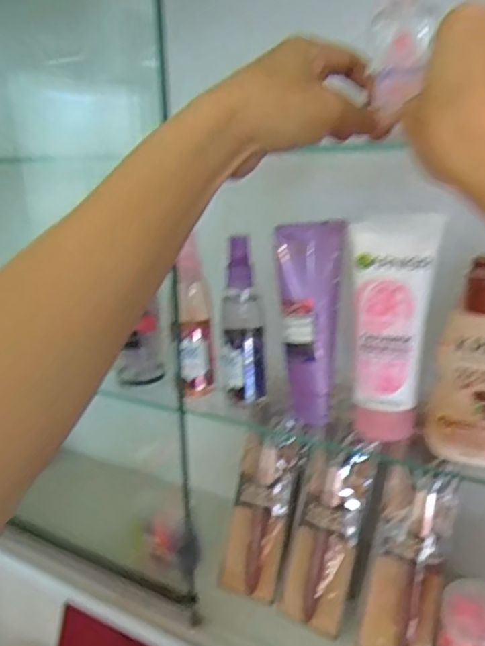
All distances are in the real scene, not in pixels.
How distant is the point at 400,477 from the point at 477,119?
1.121ft

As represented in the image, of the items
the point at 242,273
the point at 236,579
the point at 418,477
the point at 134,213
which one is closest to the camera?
the point at 134,213

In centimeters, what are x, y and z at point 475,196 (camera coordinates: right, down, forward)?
(9.6, -5.2, 21.0)

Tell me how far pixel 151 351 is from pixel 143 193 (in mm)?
263

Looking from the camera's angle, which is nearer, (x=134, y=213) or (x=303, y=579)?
(x=134, y=213)

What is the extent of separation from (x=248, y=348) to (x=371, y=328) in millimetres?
109

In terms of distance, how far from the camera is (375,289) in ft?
1.154

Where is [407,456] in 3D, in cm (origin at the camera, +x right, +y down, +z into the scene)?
(15.0, 12.2, 46.1)

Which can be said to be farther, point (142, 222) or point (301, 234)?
point (301, 234)

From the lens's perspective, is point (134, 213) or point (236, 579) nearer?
point (134, 213)

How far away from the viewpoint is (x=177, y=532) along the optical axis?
525 mm

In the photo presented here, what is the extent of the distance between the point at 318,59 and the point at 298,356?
208 millimetres

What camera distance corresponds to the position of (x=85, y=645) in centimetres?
85.6

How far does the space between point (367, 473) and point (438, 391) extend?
0.160 meters

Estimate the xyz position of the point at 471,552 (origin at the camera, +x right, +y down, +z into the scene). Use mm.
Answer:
(207, 208, 458)

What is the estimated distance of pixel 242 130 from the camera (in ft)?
0.851

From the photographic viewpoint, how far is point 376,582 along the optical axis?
0.453 metres

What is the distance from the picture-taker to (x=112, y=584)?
0.542 meters

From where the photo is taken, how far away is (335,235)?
379 mm

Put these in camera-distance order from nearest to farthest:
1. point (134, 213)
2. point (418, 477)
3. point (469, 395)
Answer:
point (134, 213) → point (469, 395) → point (418, 477)

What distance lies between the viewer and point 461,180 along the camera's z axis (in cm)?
21.4

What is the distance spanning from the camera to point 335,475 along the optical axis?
48.6 centimetres
